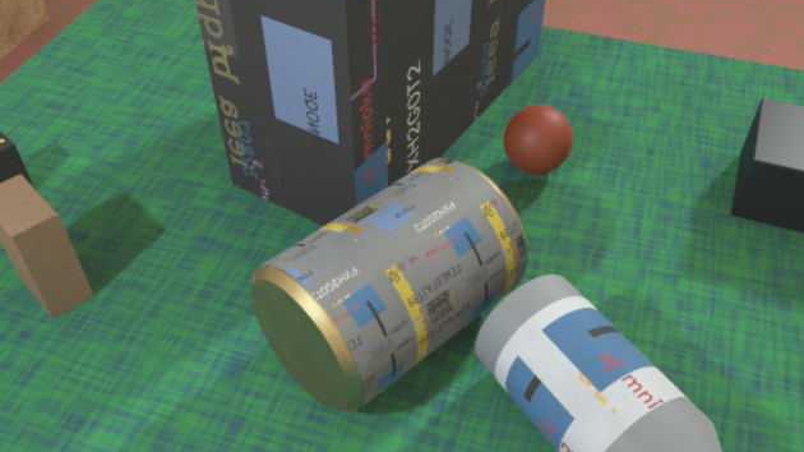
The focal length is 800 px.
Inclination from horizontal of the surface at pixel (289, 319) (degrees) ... 90
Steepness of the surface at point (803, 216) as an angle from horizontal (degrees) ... 90
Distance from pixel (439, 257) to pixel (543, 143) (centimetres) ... 14.0
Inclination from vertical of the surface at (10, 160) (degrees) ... 0
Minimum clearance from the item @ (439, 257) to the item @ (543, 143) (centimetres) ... 7.1
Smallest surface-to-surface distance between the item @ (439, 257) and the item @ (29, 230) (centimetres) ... 9.5
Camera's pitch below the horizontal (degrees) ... 44
